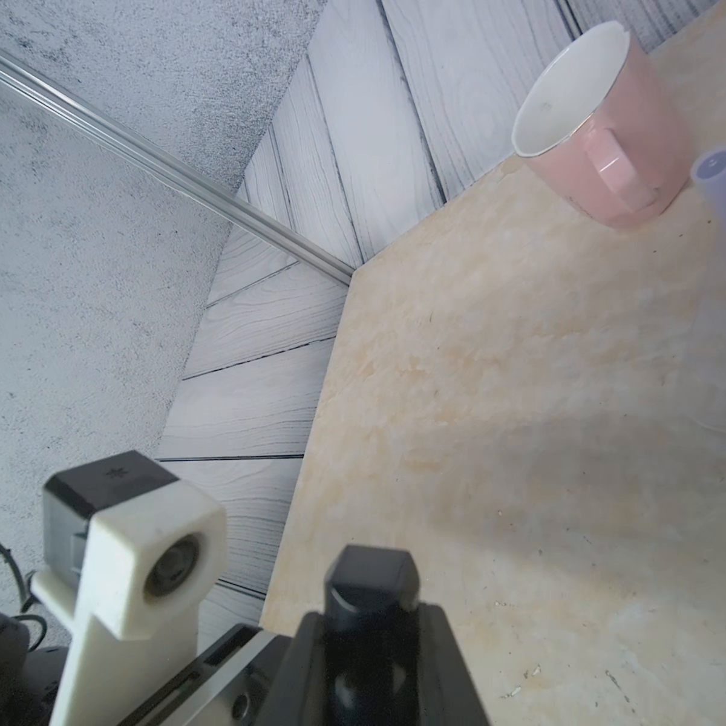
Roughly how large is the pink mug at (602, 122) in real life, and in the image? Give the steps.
Physical size ≈ 12.4 cm
Edge pixels: (547, 67), (675, 195)
Apparent size = √((675 − 547)² + (195 − 67)²) = 181 px
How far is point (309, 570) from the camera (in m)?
0.542
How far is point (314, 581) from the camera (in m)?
0.521
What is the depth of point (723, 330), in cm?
24.2
